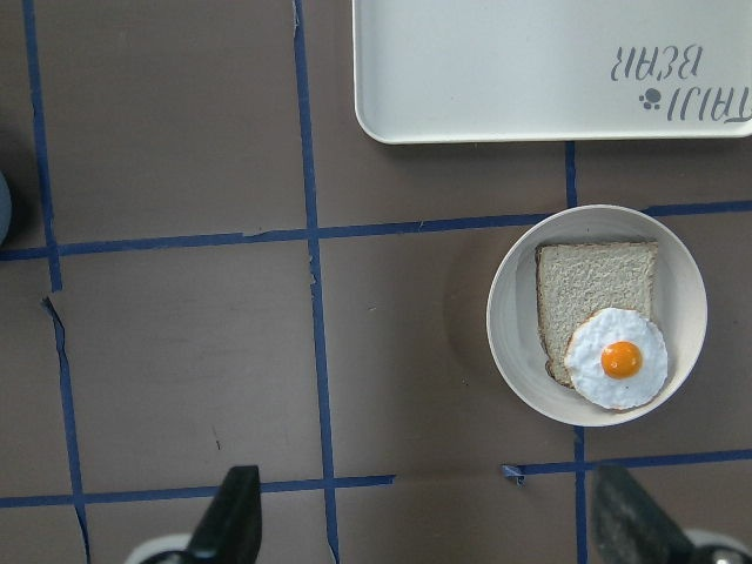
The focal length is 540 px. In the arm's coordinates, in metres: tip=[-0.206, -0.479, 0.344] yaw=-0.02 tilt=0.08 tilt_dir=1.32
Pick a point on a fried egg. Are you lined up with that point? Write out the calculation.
Fried egg: pixel (617, 357)
Spot straight below the gripper: (388, 333)
Gap right in the picture ≈ 0.201 m
Gap up in the picture ≈ -0.022 m
Picture right, in the arm's axes = (cos(yaw), sin(yaw)) = (cos(-0.02), sin(-0.02)) = (1.000, -0.020)
Picture up, in the arm's axes = (-sin(yaw), cos(yaw)) = (0.020, 1.000)
Move = gap right × picture right + gap up × picture up = 0.201 × (1.000, -0.020) + (-0.022) × (0.020, 1.000) = (0.201, -0.026) m
Goal = tip + move = (-0.206, -0.479) + (0.201, -0.026) = (-0.005, -0.505) m
Length of the move = √(0.201² + (-0.026)²) = 0.203 m
Lined up (within 0.02 m)? 0.203 ≥ 0.02, so no
